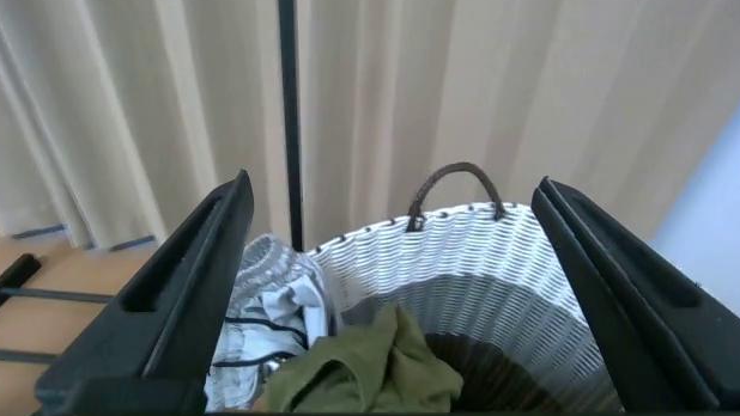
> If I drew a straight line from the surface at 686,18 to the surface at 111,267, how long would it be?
1.258 m
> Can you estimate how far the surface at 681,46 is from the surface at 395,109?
0.502 m
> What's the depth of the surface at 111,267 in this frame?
0.934 m
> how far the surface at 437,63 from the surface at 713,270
0.638 m
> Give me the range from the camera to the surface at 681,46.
0.652 m
